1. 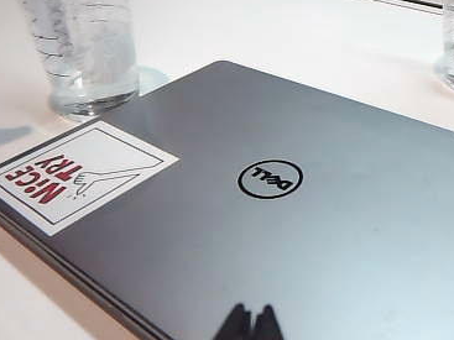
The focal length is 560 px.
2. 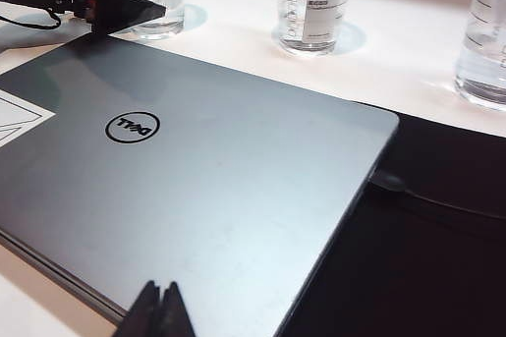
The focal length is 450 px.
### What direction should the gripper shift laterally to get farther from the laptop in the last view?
Right

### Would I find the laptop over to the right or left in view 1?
Right

